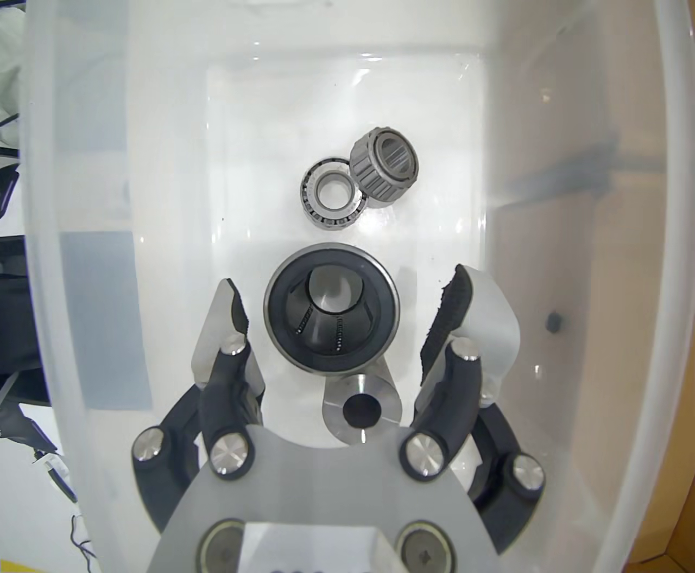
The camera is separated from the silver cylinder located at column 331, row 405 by 12.0 centimetres.
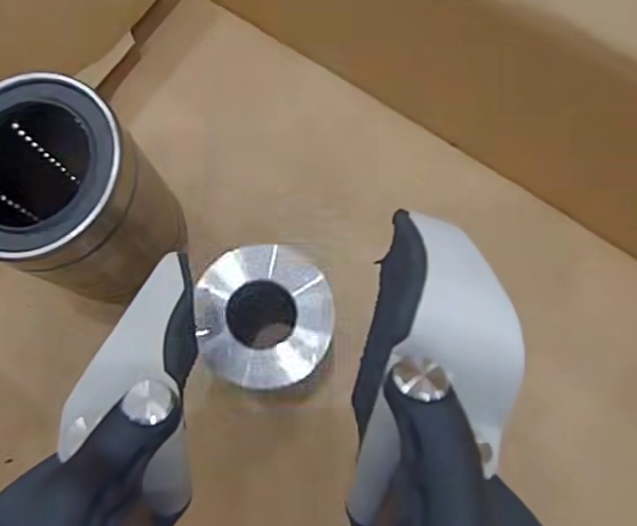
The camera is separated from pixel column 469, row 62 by 15.2 centimetres.
